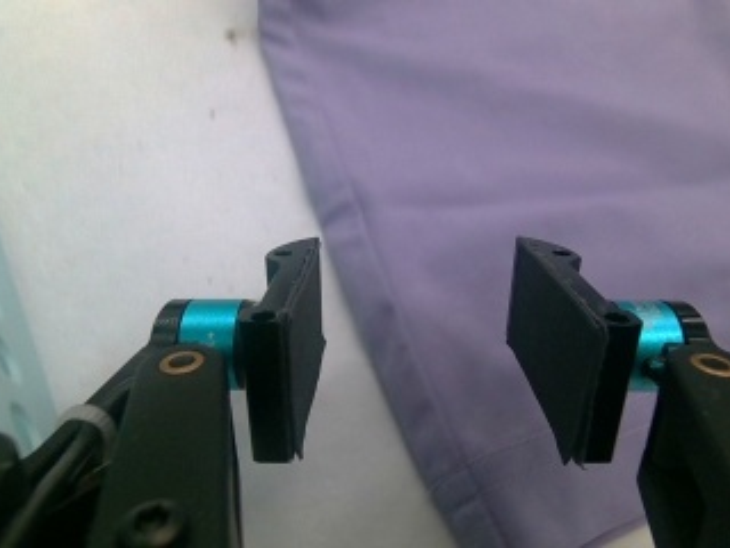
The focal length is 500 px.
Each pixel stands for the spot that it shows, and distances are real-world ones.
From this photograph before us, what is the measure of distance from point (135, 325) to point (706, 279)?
0.146m

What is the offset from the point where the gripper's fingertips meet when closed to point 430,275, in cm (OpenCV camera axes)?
(0.5, -0.7, 1.7)

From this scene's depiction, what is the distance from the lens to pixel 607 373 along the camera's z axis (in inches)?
2.84

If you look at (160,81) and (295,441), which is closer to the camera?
(295,441)

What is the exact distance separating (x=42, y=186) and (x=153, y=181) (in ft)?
0.098

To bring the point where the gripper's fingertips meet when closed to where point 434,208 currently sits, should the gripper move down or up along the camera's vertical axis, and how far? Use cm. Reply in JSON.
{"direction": "up", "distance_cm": 2.6}

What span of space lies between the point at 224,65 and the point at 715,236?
6.60 inches

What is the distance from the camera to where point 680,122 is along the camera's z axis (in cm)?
17.3

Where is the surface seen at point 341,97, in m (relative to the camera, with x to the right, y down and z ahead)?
(-0.008, -0.060, 0.167)

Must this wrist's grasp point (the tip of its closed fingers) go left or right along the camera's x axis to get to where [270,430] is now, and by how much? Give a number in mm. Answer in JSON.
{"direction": "left", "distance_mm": 27}

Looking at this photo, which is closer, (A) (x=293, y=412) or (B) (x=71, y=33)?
(A) (x=293, y=412)

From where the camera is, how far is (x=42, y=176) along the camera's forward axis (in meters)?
0.140

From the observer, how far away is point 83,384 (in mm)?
109

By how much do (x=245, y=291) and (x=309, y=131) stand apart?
60 millimetres

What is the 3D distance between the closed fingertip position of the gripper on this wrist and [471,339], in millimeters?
14

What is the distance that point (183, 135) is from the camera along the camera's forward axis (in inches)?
6.01

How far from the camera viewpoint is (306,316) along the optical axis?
0.286 feet

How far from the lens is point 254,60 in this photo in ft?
0.576

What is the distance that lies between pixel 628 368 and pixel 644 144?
0.403 ft

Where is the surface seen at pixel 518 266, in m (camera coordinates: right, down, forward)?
(0.032, -0.002, 0.102)

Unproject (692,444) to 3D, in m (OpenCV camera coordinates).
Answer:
(0.041, 0.021, 0.061)

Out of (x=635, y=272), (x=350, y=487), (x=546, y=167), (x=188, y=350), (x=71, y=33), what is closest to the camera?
(x=188, y=350)

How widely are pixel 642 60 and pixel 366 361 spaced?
167 mm

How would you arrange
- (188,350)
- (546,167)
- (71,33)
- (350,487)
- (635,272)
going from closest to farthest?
(188,350) < (350,487) < (635,272) < (546,167) < (71,33)

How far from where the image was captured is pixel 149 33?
18.0cm

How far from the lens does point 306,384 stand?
0.086 meters
